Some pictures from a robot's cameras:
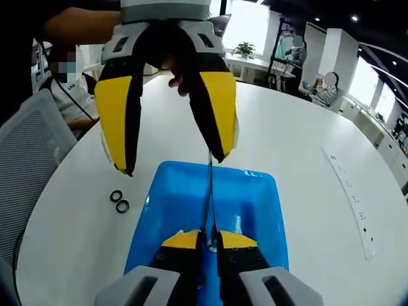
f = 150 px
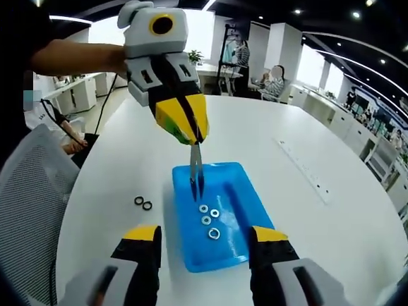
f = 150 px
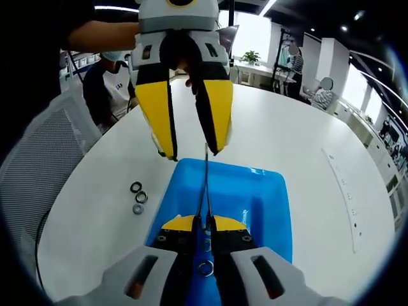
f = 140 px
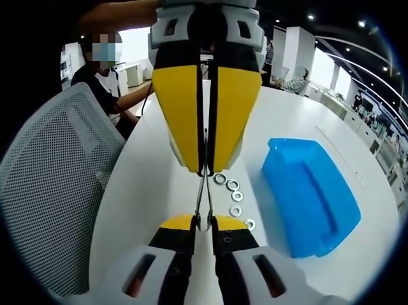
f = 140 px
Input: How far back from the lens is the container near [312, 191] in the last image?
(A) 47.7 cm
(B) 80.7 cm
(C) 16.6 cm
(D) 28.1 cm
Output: C
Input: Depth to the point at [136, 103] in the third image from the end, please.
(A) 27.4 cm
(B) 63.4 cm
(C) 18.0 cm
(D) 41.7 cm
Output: B
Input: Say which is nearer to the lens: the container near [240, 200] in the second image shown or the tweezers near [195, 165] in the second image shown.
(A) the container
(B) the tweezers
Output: B
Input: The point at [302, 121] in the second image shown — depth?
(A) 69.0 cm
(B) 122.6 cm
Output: A
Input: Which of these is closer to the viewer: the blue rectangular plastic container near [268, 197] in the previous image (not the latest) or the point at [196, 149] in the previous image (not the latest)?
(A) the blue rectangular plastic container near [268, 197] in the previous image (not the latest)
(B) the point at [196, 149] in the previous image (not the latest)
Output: A
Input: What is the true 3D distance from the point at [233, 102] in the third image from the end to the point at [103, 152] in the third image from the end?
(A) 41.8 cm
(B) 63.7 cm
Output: B
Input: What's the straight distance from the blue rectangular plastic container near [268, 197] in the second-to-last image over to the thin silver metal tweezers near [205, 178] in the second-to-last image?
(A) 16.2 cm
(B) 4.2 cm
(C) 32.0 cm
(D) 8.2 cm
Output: D
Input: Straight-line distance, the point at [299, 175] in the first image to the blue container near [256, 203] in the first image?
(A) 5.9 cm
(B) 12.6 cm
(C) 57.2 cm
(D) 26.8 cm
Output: B
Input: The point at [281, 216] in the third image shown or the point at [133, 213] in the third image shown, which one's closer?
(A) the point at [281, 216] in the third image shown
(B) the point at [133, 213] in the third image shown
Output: A
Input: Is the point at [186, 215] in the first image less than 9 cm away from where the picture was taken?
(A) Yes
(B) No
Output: B
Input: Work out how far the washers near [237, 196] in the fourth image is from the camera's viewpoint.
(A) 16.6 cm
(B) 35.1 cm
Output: A
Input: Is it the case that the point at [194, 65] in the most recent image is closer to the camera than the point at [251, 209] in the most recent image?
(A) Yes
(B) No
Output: A
